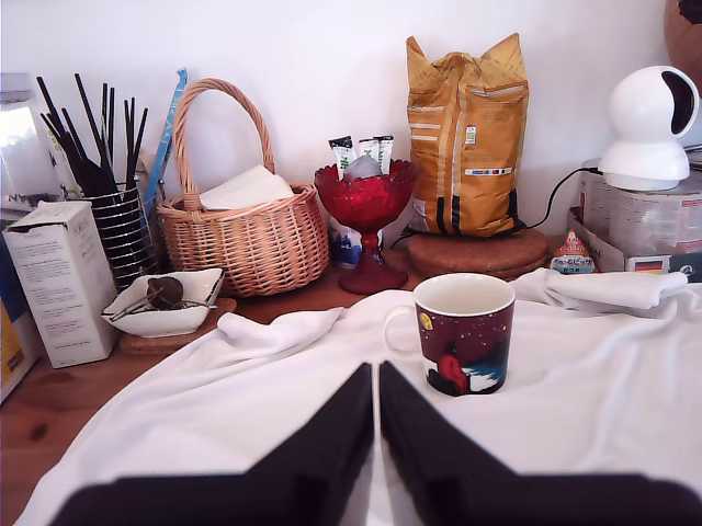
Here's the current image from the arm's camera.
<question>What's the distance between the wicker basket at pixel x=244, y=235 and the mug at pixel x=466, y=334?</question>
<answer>12.1in</answer>
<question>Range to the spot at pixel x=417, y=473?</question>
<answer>3.1in</answer>
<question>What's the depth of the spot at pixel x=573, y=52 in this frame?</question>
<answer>26.6in</answer>
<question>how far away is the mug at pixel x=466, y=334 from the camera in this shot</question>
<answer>15.1in</answer>
